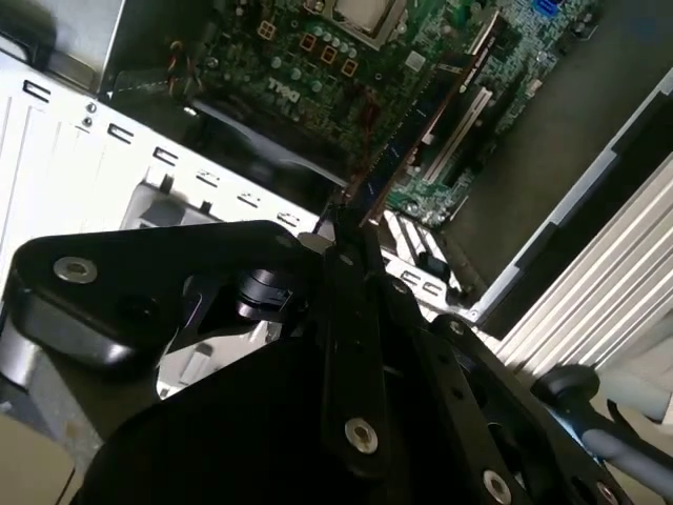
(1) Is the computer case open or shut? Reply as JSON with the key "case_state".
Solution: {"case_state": "open"}
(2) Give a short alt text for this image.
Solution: Black gripper working inside a computer case
(3) The surface at (64, 202) is it farther from camera than the green motherboard at (347, 53)? Return a boolean.
Solution: True
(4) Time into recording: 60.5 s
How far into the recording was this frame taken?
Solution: 60.5 s
(5) How much is the distance from the green motherboard at (347, 53) to the surface at (288, 115) in centimeters? Reply in plain English.
Solution: Around 6.7 centimetres.
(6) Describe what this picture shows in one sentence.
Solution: A black robotic gripper reaches into a metal computer case with a green circuit board inside, holding the end of a thin dark board.
